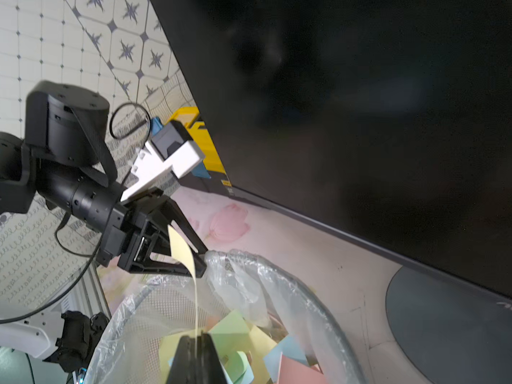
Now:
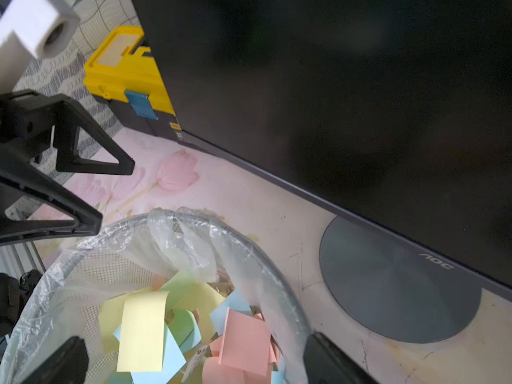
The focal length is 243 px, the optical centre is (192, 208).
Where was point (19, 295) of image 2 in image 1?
[89, 334]
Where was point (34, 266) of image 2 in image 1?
[100, 309]
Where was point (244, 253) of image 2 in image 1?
[289, 288]
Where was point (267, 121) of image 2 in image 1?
[307, 175]
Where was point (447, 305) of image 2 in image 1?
out of view
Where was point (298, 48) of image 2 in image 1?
[323, 119]
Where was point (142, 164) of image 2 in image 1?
[196, 218]
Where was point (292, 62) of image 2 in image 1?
[319, 129]
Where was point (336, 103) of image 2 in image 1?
[363, 158]
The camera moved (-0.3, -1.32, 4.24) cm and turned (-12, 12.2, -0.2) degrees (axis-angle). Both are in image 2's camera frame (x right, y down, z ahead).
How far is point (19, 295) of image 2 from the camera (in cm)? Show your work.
Same point in image 1: (89, 334)
Lens distortion: small, but non-square pixels can throw off triangulation
Depth by eye ≈ 46.8 cm
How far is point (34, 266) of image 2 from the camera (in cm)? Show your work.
Same point in image 1: (100, 309)
Lens distortion: small, but non-square pixels can throw off triangulation
Depth by eye ≈ 59.3 cm
